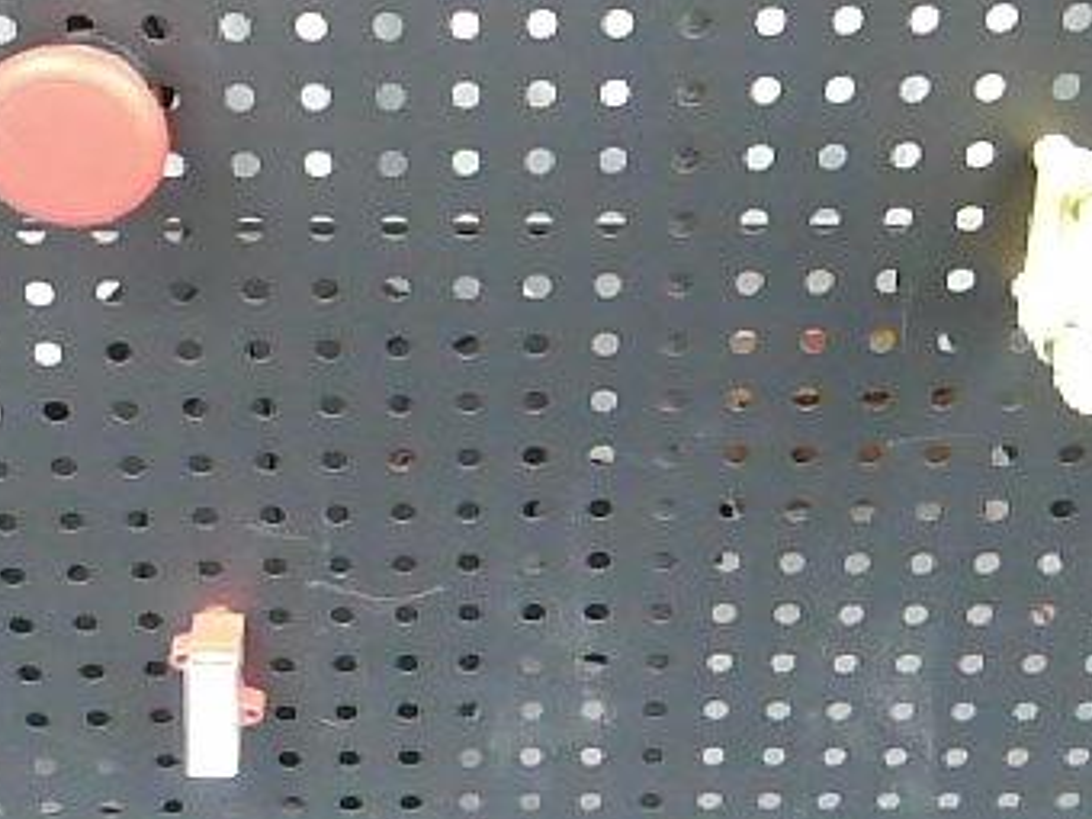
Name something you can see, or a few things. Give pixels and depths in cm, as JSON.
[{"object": "yellow-white contact block", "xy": [1087, 236], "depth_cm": 30.9}, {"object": "red-white contact block", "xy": [220, 701], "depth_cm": 38.3}, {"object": "black perforated pegboard panel", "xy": [232, 197], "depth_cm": 34.2}]
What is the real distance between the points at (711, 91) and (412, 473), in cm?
11.8
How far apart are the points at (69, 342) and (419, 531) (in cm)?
9.6
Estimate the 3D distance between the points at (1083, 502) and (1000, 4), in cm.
13.3
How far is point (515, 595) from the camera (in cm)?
39.4
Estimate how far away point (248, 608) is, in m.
0.393
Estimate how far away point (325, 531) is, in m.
0.383
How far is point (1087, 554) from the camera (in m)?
0.390
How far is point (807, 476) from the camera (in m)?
0.378
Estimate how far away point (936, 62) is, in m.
0.330
